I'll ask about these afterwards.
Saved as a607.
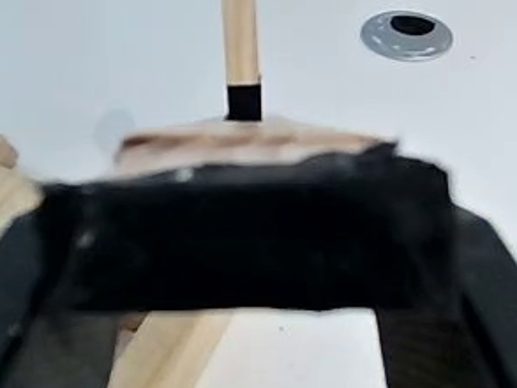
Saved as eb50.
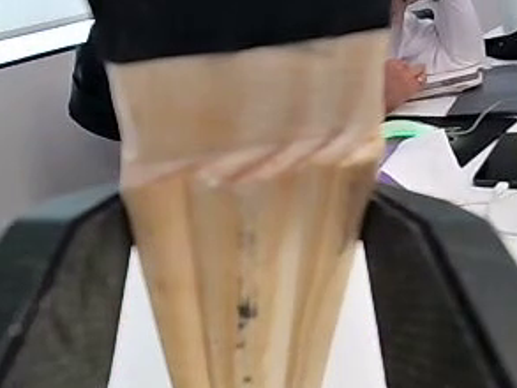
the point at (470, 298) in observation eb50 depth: 6 centimeters
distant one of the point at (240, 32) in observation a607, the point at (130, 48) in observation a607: The point at (130, 48) in observation a607
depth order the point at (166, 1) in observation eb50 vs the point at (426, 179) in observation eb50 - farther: The point at (426, 179) in observation eb50
